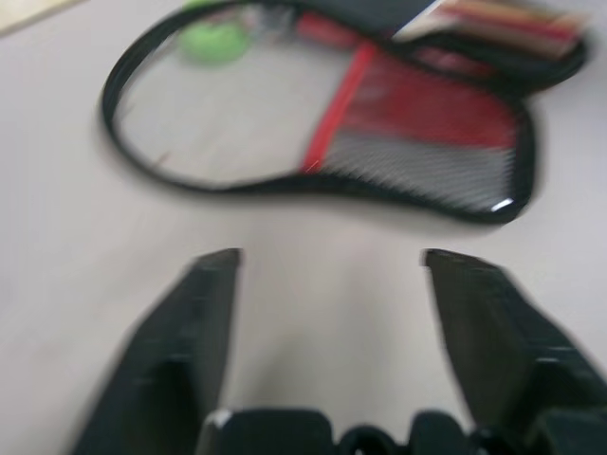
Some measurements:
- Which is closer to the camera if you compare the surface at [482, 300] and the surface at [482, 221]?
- The surface at [482, 300]
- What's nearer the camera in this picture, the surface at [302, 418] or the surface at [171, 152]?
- The surface at [302, 418]
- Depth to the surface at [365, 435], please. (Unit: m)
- 0.06 m
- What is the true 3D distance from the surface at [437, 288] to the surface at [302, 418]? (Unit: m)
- 0.06 m
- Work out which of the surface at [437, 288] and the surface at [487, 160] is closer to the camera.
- The surface at [437, 288]
